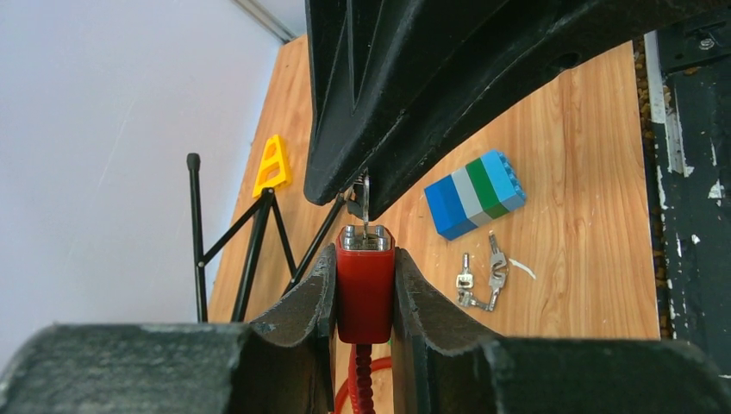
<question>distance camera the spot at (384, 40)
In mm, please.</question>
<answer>About 93 mm.</answer>
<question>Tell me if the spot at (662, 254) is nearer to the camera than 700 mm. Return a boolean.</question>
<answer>True</answer>
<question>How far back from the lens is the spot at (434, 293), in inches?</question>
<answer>About 4 in.</answer>
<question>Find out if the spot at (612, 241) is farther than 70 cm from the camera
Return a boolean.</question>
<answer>False</answer>
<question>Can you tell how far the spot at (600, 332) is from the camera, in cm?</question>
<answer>About 32 cm.</answer>
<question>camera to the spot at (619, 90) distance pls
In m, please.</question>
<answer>About 0.38 m.</answer>
